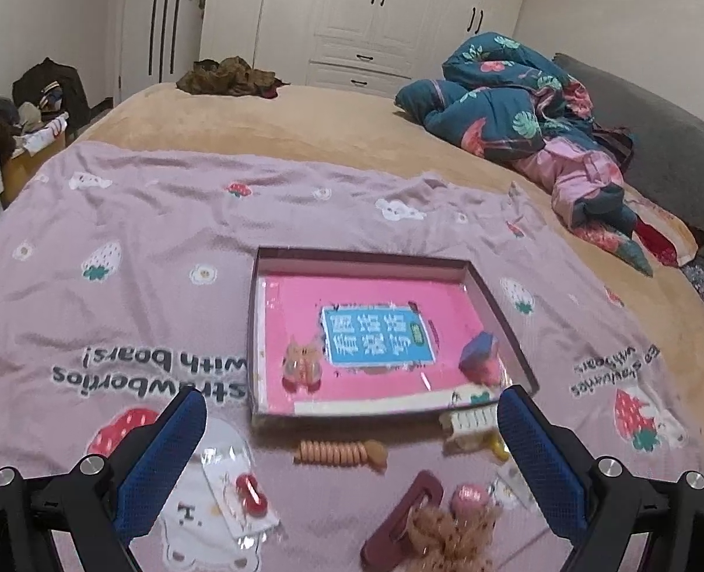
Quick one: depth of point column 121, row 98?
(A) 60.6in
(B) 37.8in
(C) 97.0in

(C) 97.0in

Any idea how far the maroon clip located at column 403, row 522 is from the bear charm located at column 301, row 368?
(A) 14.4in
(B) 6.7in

(B) 6.7in

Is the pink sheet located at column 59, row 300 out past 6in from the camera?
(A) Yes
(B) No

(A) Yes

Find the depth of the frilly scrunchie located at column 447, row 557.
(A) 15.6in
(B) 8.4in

(B) 8.4in

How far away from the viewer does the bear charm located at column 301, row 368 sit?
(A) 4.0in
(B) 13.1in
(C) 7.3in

(B) 13.1in

